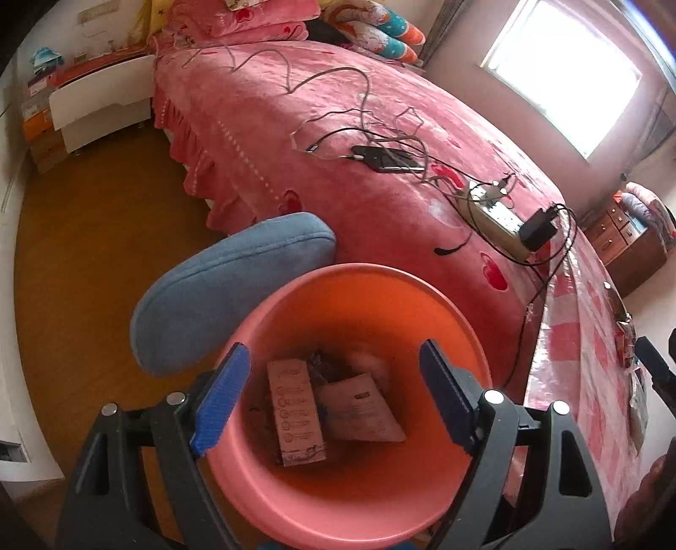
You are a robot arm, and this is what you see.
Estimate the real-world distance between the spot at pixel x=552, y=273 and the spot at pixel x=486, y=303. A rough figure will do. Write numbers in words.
One hundred thirty-five millimetres

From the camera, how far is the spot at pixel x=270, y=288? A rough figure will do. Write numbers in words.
Two hundred thirty-eight millimetres

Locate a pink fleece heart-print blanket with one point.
x=338, y=140

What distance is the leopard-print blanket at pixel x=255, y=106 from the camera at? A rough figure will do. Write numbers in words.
Leopard-print blanket not found

